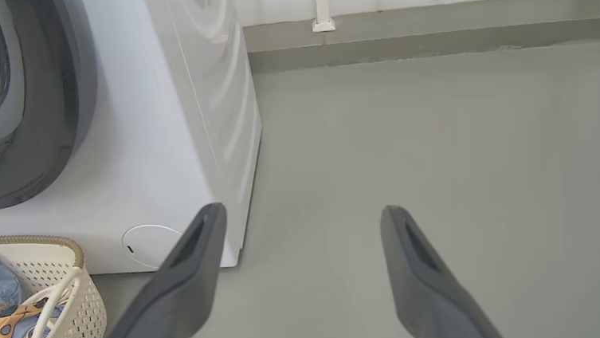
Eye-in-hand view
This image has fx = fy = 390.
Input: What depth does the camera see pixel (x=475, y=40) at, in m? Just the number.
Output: 1.108
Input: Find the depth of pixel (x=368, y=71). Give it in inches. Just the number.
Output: 44.2
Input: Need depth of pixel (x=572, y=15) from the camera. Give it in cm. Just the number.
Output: 107.5
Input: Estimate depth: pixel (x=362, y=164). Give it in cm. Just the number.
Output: 78.9
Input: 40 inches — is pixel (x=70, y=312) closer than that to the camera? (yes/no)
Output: Yes.
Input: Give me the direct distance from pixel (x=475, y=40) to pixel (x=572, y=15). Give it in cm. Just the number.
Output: 26.9
